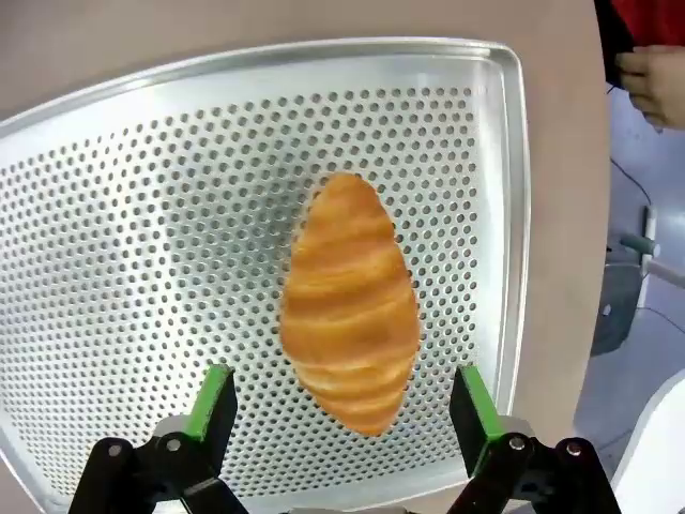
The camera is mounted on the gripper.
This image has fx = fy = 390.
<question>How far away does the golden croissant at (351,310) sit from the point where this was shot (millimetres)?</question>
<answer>167 millimetres</answer>
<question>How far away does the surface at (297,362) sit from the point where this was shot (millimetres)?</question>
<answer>179 millimetres</answer>
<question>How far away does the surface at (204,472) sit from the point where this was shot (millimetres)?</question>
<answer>80 millimetres</answer>
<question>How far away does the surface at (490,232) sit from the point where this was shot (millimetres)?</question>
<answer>215 millimetres</answer>
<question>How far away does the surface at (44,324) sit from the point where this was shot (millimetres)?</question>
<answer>187 millimetres</answer>
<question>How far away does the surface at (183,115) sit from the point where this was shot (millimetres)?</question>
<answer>171 millimetres</answer>
